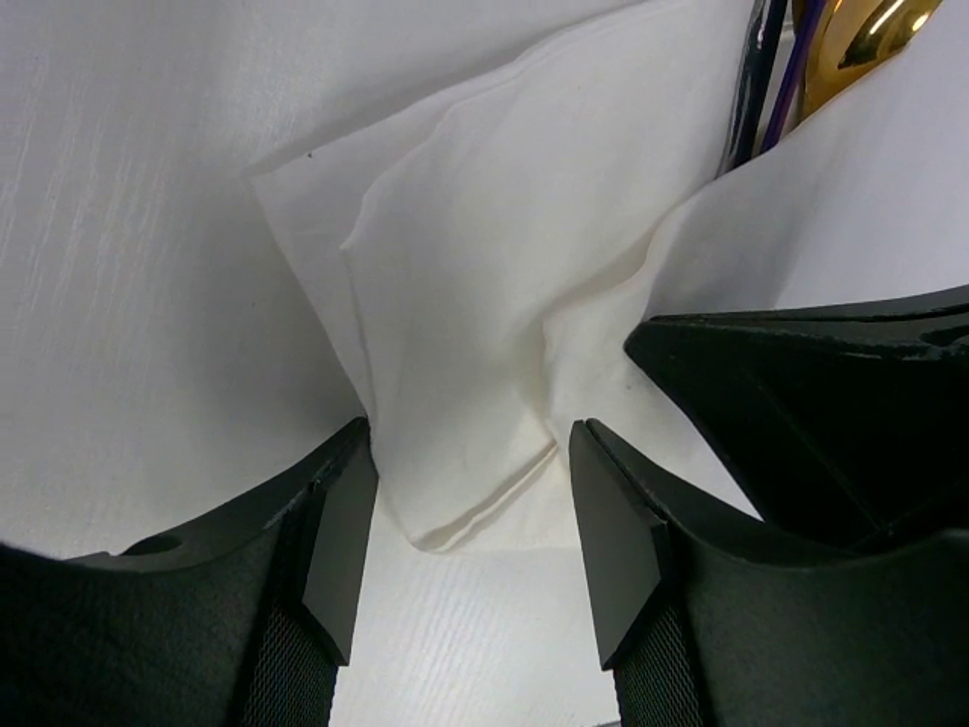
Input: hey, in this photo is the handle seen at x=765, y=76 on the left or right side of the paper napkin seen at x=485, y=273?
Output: right
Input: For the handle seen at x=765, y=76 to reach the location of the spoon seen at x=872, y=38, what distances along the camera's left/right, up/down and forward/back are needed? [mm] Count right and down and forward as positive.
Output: +28, -8, -4
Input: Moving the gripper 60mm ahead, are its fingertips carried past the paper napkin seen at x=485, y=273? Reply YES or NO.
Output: YES
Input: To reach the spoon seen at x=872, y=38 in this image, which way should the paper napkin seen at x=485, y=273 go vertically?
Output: up
